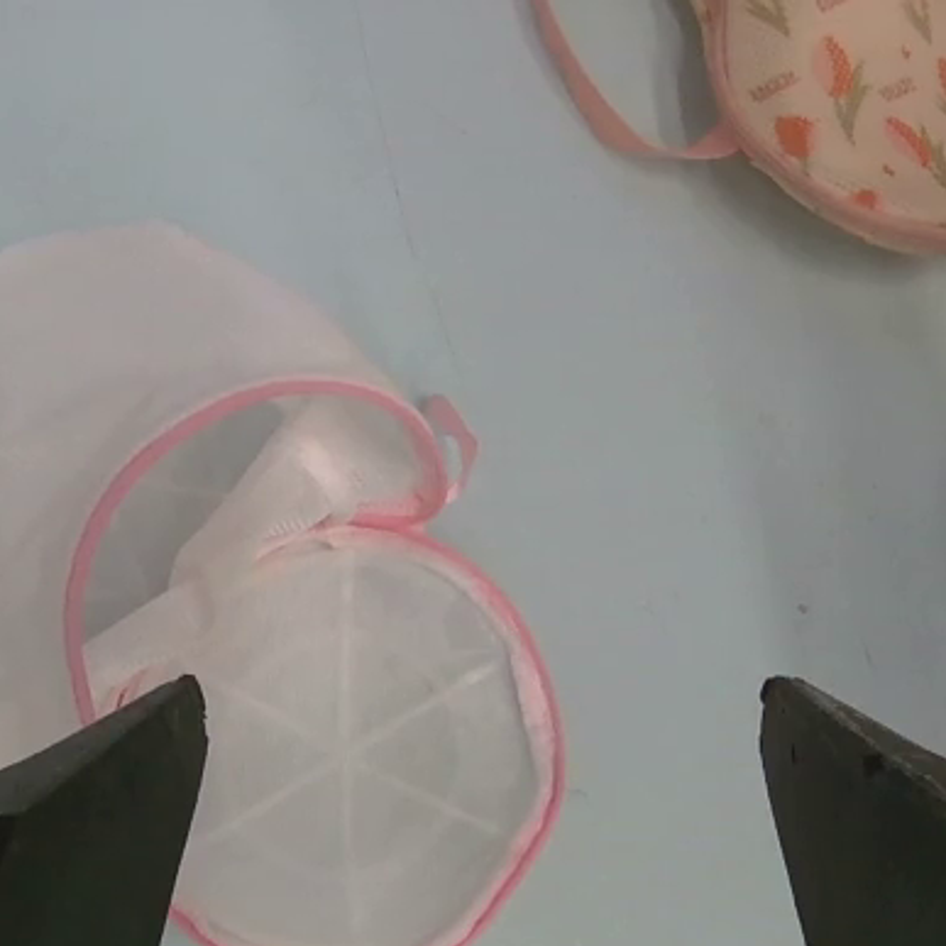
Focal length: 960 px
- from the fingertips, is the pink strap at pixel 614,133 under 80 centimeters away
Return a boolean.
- True
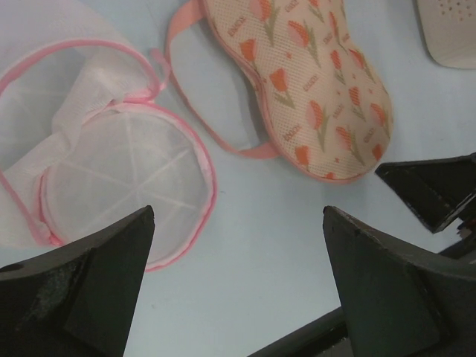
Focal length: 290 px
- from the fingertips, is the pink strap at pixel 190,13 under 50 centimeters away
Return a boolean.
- True
